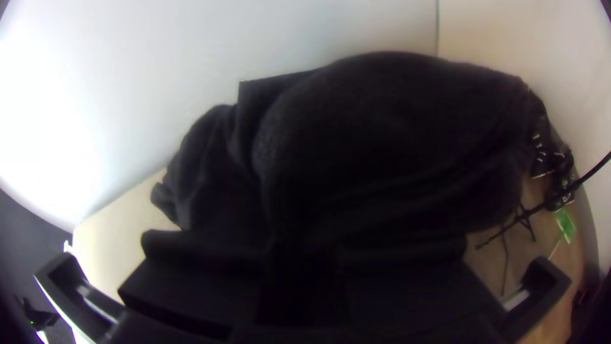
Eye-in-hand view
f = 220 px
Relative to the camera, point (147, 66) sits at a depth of 30 cm.
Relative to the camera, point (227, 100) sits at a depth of 43 cm.
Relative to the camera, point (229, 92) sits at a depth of 42 cm.
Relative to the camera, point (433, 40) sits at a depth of 43 cm.
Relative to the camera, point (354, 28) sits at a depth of 37 cm.
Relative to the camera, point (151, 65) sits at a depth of 31 cm.
